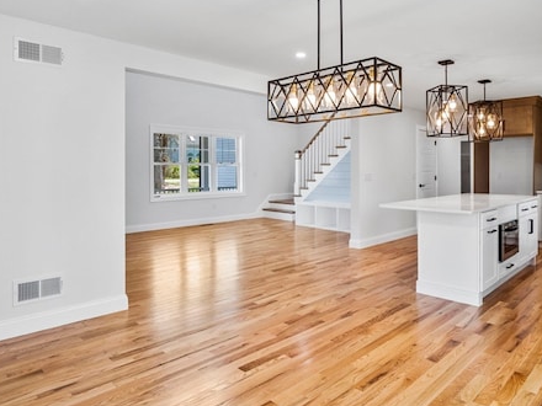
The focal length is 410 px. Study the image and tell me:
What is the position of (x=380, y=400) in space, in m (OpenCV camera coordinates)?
(0.62, 1.10, 2.30)

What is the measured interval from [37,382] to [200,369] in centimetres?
97

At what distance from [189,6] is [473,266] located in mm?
3300

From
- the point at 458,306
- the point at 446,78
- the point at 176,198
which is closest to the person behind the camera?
the point at 458,306

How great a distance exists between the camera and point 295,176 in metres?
10.5

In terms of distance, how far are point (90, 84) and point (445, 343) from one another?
142 inches

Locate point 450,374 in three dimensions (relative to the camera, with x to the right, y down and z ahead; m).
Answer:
(1.13, 1.07, 2.52)

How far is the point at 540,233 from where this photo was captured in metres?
6.02

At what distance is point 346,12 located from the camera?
2941 millimetres

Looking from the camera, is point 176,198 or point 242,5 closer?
point 242,5

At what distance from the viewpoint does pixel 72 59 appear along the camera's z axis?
357cm

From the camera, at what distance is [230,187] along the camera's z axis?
10054mm

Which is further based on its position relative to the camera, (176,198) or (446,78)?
(176,198)

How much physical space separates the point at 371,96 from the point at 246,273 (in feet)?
10.5

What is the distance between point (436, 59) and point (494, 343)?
285 centimetres

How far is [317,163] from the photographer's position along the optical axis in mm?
9367

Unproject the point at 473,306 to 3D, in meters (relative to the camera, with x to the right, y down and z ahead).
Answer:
(1.88, 0.96, 3.65)

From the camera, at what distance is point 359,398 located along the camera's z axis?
2343 mm

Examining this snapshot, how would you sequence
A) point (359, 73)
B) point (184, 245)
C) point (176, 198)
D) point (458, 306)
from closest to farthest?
point (359, 73), point (458, 306), point (184, 245), point (176, 198)

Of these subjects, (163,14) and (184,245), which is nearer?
(163,14)

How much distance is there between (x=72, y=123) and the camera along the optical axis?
3.61 meters

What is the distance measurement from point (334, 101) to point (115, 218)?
2417 millimetres

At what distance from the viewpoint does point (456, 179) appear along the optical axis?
8829 mm
